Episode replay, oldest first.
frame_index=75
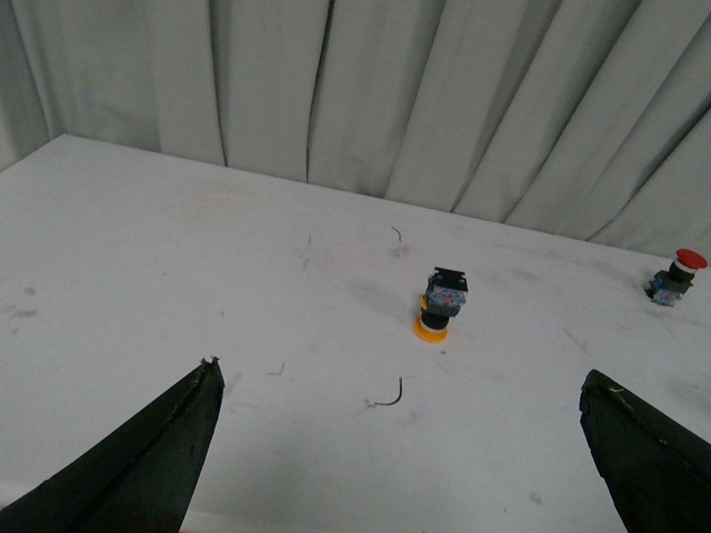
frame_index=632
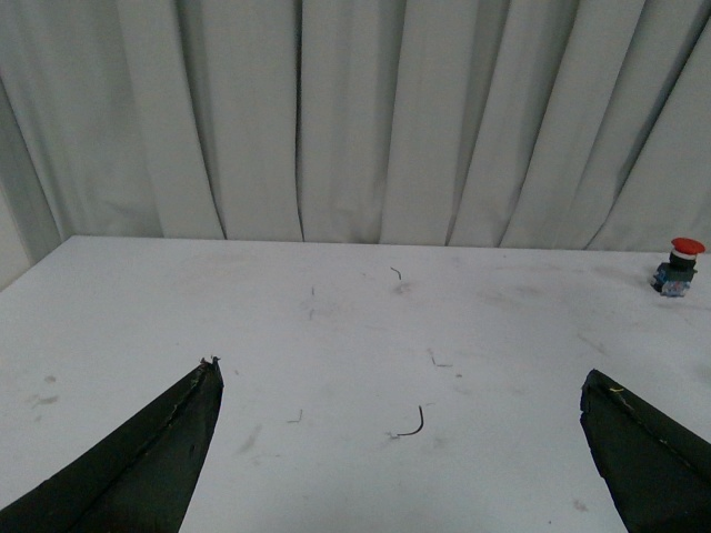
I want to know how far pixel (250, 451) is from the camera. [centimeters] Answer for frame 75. 34.2
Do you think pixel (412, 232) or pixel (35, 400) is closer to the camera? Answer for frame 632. pixel (35, 400)
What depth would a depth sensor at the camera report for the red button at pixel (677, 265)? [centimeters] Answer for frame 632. 59.1
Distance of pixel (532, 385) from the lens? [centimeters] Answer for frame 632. 45.5
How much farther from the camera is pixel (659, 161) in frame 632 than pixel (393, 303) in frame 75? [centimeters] 10.6
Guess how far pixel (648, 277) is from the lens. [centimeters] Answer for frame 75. 66.2
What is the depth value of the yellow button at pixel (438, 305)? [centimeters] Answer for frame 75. 43.9
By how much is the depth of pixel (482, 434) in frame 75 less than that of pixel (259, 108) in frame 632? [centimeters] 17.2
